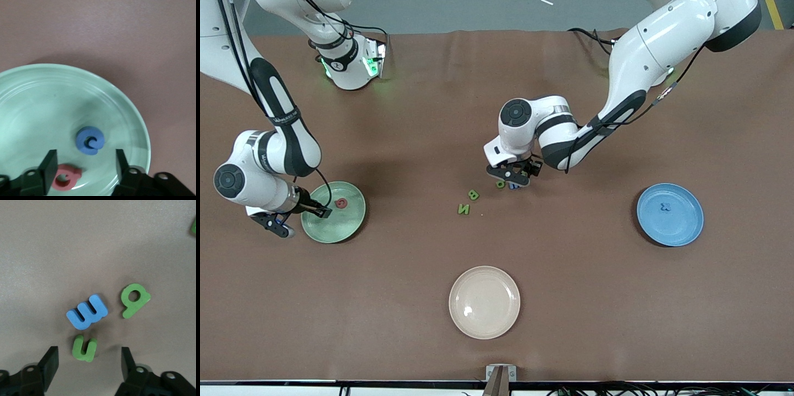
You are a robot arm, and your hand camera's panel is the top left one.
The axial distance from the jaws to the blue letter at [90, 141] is 10 mm.
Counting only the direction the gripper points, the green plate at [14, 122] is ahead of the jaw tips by 9 mm.
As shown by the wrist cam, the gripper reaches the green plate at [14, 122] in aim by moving up.
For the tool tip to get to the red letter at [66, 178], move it 24 mm left, 36 mm down and 17 mm forward.
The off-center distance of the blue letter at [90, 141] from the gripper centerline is 5 mm right.
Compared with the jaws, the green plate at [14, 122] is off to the left.
